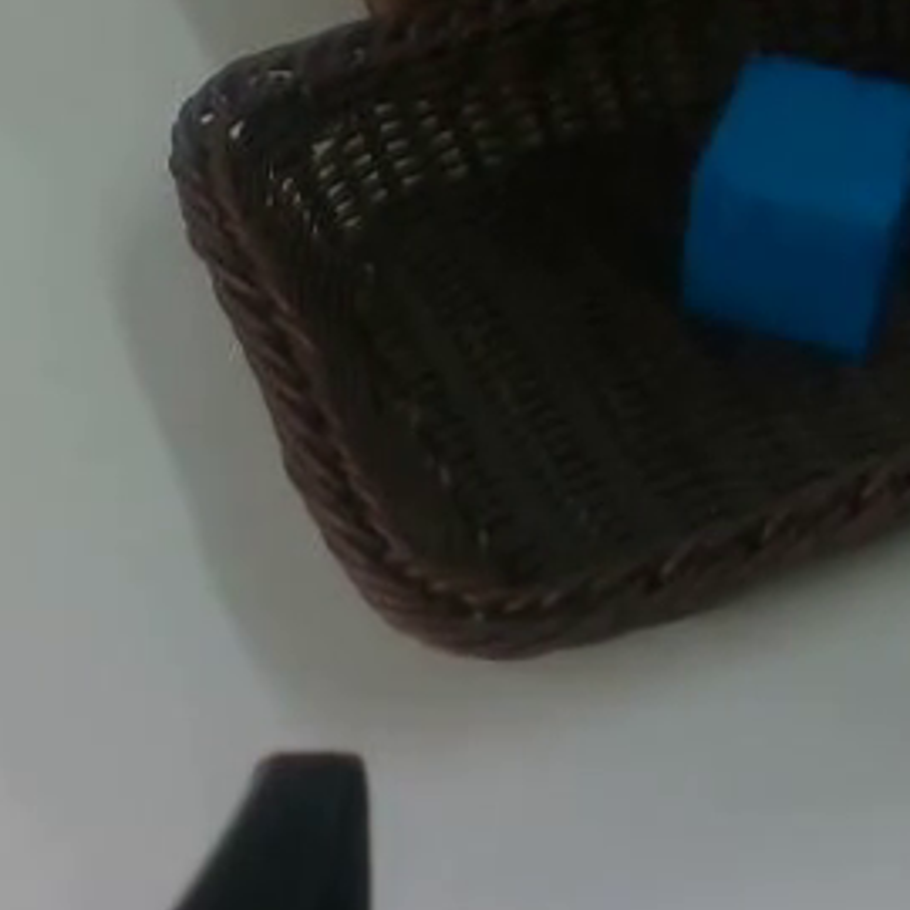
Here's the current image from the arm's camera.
How wide is the blue cube from the gripper's point of view?
(A) 5.0 cm
(B) 21.7 cm
(C) 10.4 cm
(D) 45.6 cm
Answer: (A) 5.0 cm
Say the depth of the blue cube.
(A) 27.4 cm
(B) 50.5 cm
(C) 14.9 cm
(D) 8.1 cm
Answer: (B) 50.5 cm
